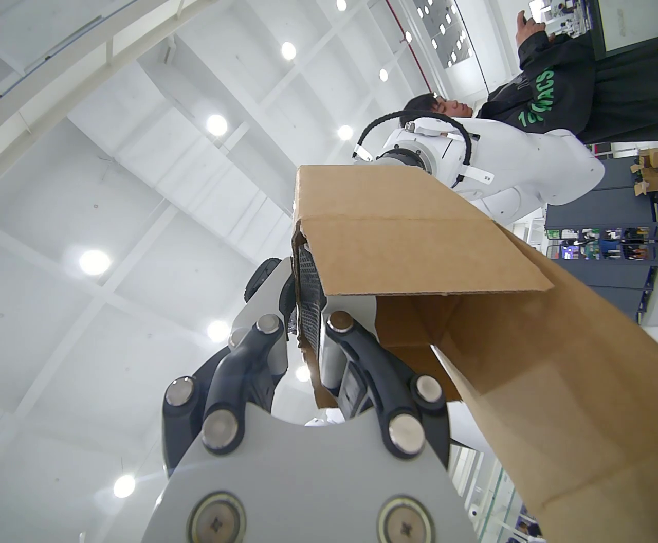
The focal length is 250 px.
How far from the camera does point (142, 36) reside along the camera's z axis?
2.190m

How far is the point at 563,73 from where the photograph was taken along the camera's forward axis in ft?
1.983

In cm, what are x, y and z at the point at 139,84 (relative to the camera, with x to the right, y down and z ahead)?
(-169.0, -176.4, 225.3)

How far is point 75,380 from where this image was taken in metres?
2.470

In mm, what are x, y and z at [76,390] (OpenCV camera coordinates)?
(-2507, 1299, 2481)

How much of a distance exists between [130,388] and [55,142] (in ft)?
8.779

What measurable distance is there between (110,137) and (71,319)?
6.020ft

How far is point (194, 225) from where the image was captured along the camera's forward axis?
3.028 metres

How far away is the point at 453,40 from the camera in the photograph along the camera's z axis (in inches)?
200.73

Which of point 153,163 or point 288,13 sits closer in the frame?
point 153,163

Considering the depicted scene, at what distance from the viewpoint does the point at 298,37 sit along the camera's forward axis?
3674 millimetres

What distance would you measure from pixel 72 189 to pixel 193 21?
243.1 cm

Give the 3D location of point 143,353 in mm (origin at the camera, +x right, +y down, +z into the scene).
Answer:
(-1989, 1003, 2829)

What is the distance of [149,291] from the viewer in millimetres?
2812

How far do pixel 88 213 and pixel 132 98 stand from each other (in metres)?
1.212

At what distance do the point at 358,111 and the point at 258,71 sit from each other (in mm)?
2039

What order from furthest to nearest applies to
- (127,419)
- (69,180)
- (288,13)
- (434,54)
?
(434,54), (288,13), (127,419), (69,180)

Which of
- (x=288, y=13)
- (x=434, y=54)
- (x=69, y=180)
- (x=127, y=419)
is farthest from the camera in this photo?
(x=434, y=54)

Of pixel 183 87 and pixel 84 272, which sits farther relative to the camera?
pixel 183 87

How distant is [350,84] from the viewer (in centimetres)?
444.6

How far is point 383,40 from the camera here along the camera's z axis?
4794mm

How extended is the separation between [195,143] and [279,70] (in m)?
2.024

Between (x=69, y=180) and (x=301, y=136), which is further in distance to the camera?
(x=301, y=136)
